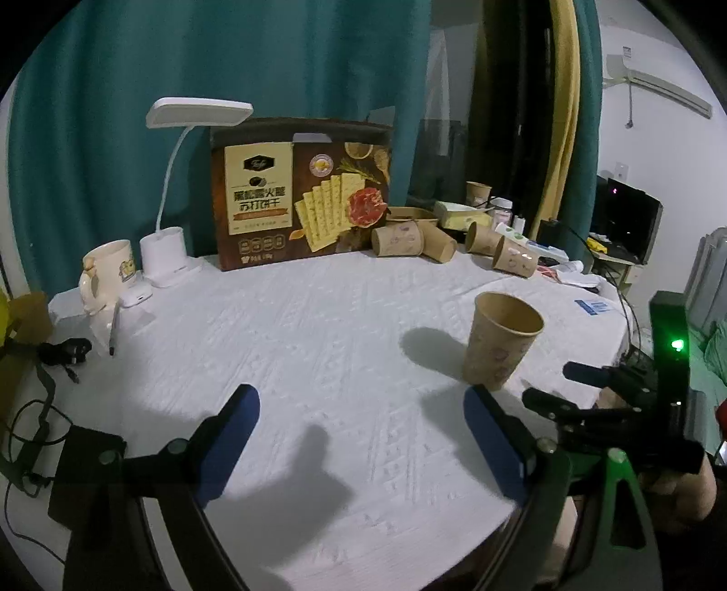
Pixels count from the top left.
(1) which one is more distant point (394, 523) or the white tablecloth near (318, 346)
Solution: The white tablecloth near (318, 346).
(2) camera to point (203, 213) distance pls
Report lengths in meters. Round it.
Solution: About 0.48 m.
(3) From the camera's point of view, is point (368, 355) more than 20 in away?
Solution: No.
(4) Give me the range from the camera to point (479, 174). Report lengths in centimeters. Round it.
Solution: About 118 cm.
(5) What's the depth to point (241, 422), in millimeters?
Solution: About 97 mm.
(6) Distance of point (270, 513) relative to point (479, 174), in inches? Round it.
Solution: About 58 in.
